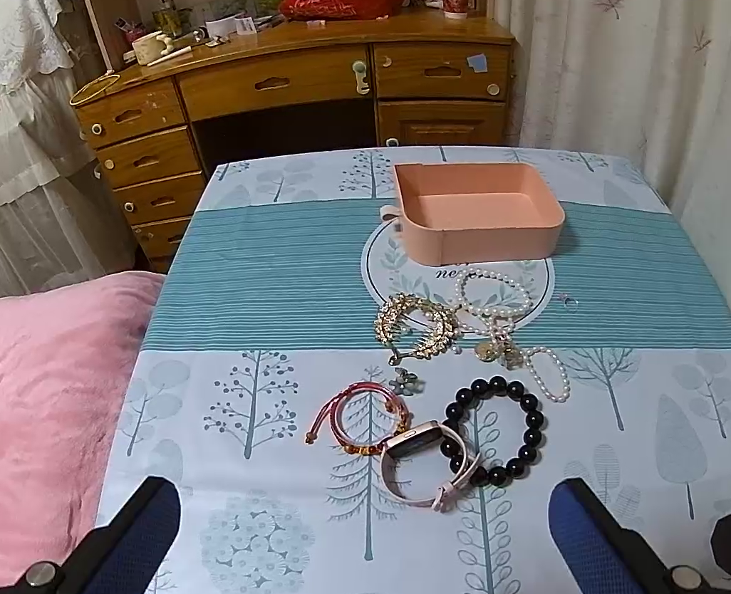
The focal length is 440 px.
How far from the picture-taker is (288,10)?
1.05 meters

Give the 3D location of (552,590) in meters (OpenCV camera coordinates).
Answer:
(0.135, 0.201, 0.236)

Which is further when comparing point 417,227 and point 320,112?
point 320,112

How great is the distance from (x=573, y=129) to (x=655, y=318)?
0.49 metres

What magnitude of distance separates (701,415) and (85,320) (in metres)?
0.85

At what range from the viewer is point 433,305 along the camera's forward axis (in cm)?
41.0

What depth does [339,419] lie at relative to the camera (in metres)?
0.34

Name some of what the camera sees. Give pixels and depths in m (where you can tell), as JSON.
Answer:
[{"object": "salmon-pink tray", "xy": [474, 215], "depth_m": 0.506}, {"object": "wooden desk", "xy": [289, 89], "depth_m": 1.012}, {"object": "black bead bracelet", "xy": [498, 420]}, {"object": "pink watch band", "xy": [422, 461]}, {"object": "gold leaf bracelet", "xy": [419, 327]}, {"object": "red cord bracelet", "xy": [357, 417]}]

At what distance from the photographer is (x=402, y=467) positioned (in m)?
0.31

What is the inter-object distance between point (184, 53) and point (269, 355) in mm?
1059

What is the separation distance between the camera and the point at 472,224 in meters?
0.49

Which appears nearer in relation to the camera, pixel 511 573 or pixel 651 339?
pixel 511 573

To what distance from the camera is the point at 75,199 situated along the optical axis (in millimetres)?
1139

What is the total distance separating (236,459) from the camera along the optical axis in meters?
0.33

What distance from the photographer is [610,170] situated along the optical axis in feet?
1.90

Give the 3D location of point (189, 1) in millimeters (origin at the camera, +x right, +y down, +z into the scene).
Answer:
(-609, -1083, 1213)

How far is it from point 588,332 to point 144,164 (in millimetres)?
1226

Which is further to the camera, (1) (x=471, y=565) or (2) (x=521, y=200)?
(2) (x=521, y=200)
